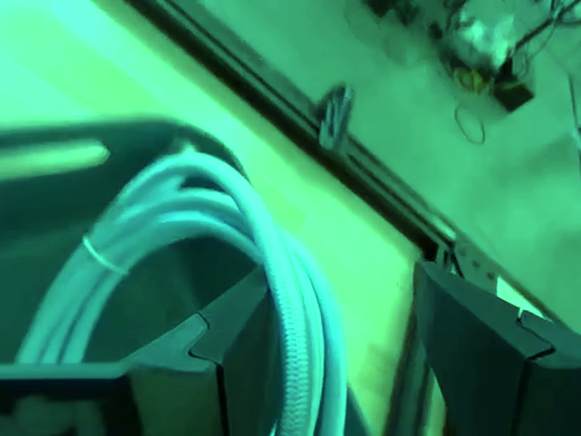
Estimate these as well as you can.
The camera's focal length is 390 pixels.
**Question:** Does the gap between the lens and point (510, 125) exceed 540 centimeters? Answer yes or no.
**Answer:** No.

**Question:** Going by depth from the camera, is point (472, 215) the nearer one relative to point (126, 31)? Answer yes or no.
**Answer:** No.

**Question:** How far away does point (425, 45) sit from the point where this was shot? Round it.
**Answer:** 252 centimeters.

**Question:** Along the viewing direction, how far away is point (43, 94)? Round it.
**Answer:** 23 centimeters.

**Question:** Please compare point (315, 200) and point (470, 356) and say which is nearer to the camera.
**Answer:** Point (470, 356).

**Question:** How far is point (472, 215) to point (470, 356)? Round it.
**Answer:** 218 centimeters.

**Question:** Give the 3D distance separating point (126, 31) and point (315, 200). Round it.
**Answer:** 18 centimeters.

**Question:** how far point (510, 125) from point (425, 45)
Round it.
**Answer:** 87 centimeters.

